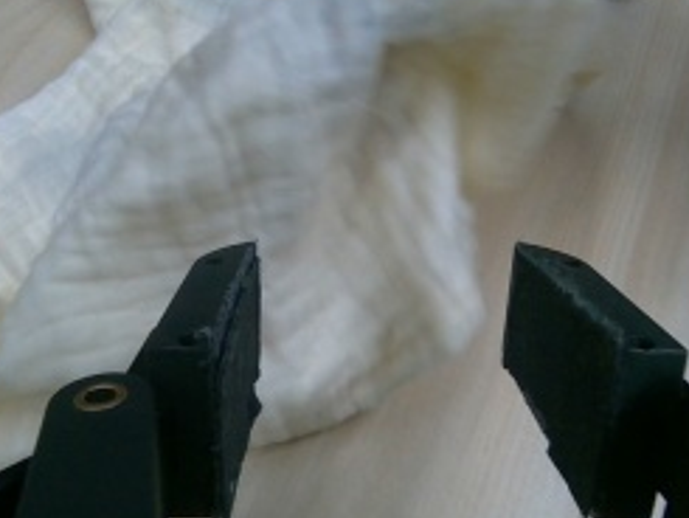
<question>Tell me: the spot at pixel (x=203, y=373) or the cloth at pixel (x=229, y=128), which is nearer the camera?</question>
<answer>The spot at pixel (x=203, y=373)</answer>
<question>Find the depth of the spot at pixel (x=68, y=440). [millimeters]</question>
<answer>61 millimeters</answer>
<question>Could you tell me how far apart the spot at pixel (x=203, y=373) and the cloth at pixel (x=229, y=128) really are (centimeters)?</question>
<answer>7.6 centimeters</answer>
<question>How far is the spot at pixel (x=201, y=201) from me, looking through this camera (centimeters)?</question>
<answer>13.8 centimeters</answer>
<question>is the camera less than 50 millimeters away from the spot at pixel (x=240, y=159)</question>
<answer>Nope</answer>
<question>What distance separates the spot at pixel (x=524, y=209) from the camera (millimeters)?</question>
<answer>213 millimeters</answer>
